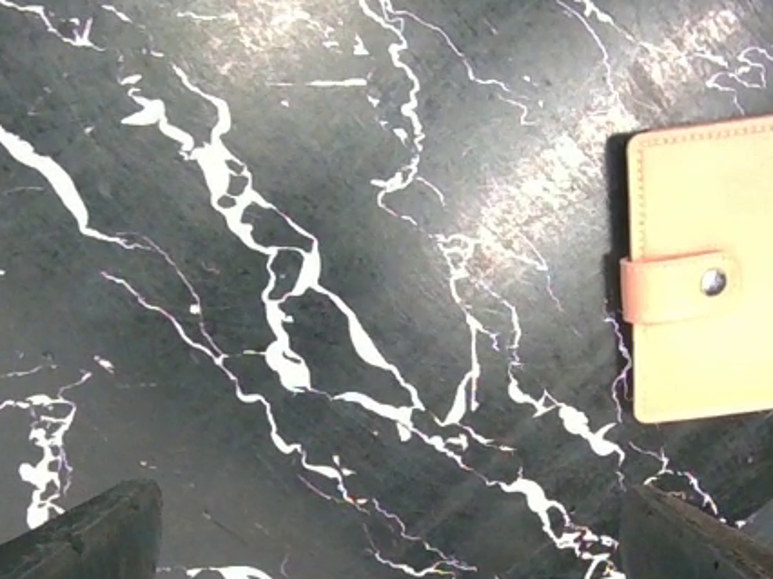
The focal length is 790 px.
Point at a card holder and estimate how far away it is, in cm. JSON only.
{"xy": [741, 182], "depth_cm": 26.6}
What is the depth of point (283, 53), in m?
0.249
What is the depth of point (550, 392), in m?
0.299
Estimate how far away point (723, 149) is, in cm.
26.2
